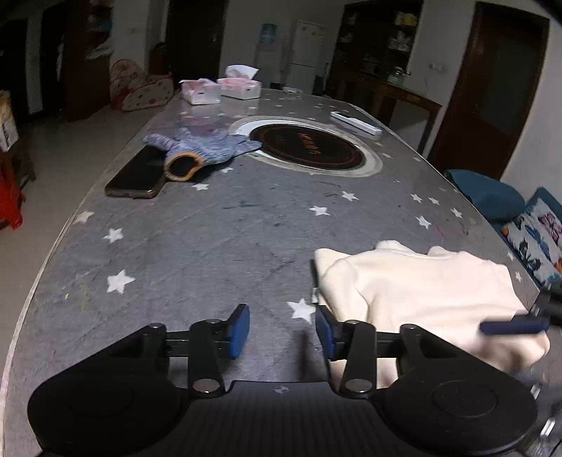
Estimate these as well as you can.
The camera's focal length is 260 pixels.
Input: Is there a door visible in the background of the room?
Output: Yes, there is.
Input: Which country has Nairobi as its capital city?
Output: Nairobi is the capital city of Kenya.
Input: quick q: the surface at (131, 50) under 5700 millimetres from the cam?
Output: Yep.
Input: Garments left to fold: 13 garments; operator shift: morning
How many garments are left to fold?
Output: 13 garments
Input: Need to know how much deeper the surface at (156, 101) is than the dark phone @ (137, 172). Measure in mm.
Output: 2253
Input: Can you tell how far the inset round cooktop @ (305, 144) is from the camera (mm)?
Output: 491
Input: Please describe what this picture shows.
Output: The picture shows a grey table with a star pattern in an indoor room, holding a cream garment, a dark phone, a bluish cloth item and a round dark inset panel, with black gripper parts in the foreground.
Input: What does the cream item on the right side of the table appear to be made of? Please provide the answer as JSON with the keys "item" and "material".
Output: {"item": "cream item", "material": "fabric"}
